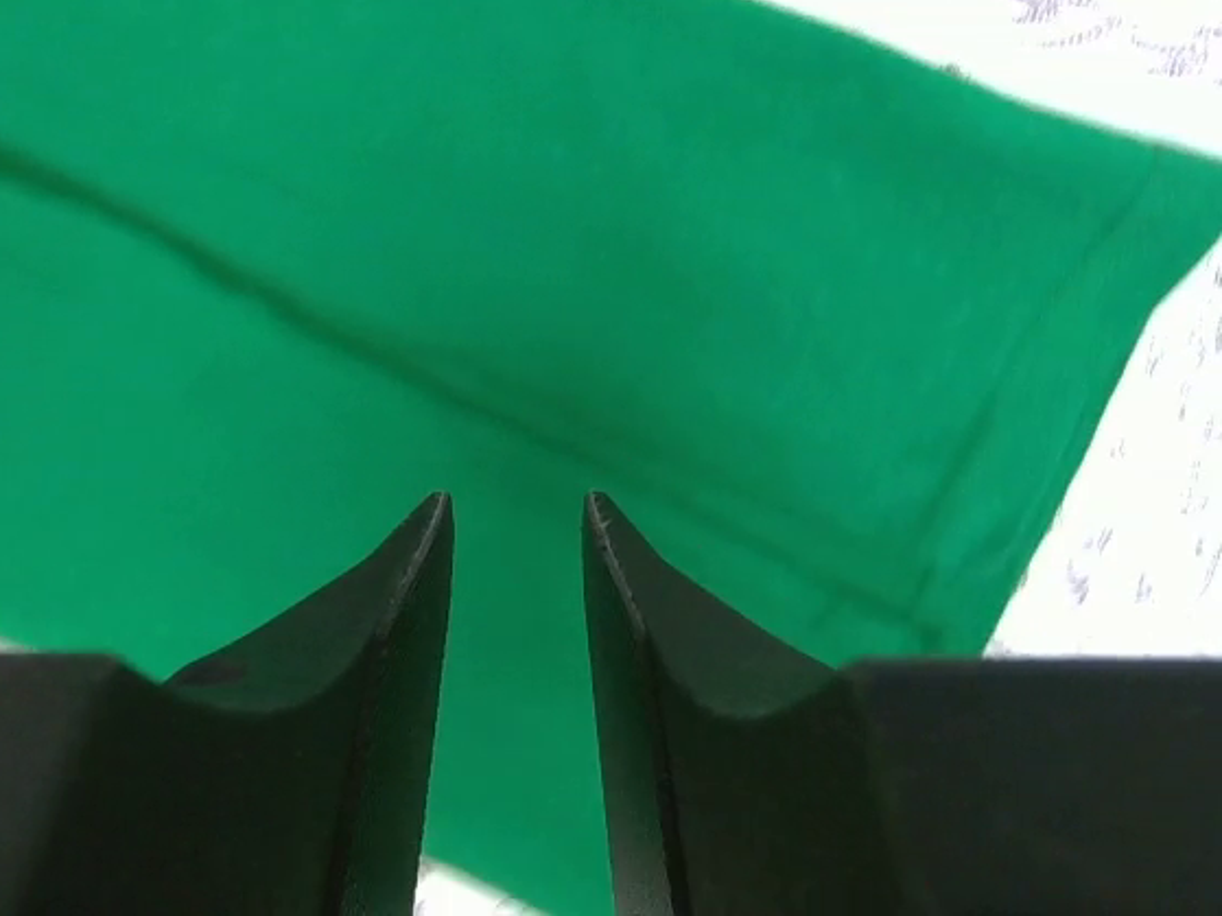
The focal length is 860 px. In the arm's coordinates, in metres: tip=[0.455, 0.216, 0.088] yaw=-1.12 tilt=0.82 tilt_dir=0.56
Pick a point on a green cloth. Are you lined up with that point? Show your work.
Green cloth: at (272, 204)
Where the gripper would land if lowered vertically: (552, 459)
Gap right in the image ≈ -0.072 m
Gap up in the image ≈ 0.066 m
Image right, in the arm's axes = (cos(yaw), sin(yaw)) = (cos(-1.12), sin(-1.12)) = (0.436, -0.900)
Image up, in the arm's axes = (-sin(yaw), cos(yaw)) = (0.900, 0.436)
Move = gap right * image right + gap up * image up = -0.072 * (0.436, -0.900) + 0.066 * (0.900, 0.436) = (0.028, 0.094) m
Goal = tip + move = (0.455, 0.216) + (0.028, 0.094) = (0.483, 0.310) m
Distance to move = sqrt(0.028^2 + 0.094^2) = 0.098 m
Lined up (within 0.02 m)? 0.098 >= 0.02, so no
